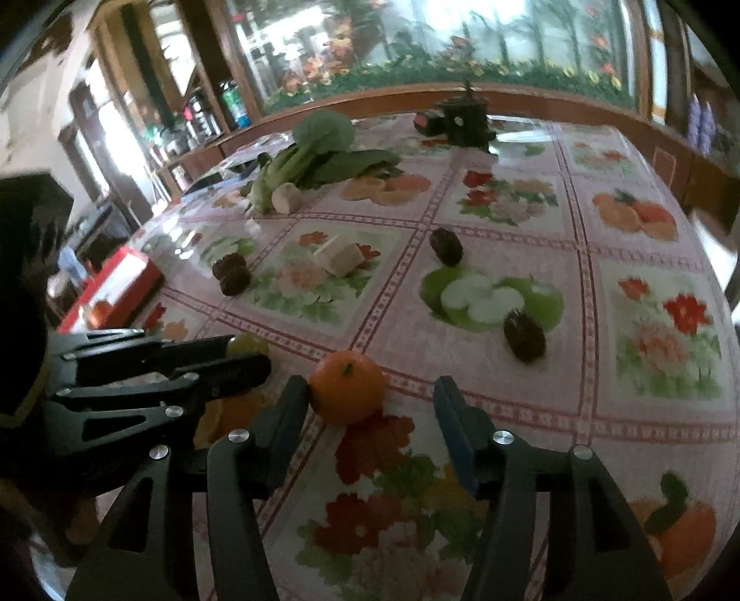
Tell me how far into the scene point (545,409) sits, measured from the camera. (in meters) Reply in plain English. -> In this image, the depth of point (545,409) is roughly 0.103 m.
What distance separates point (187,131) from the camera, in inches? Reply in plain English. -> The distance from the camera to point (187,131) is 51.1 in.
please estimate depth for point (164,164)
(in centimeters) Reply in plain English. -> Looking through the camera, point (164,164) is about 141.5 cm away.
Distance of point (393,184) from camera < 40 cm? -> yes
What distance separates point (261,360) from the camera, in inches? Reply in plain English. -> The z-distance from the camera to point (261,360) is 5.5 in.
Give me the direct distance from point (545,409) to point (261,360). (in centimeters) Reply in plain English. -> The 3D distance between point (545,409) and point (261,360) comes to 14.1 cm.
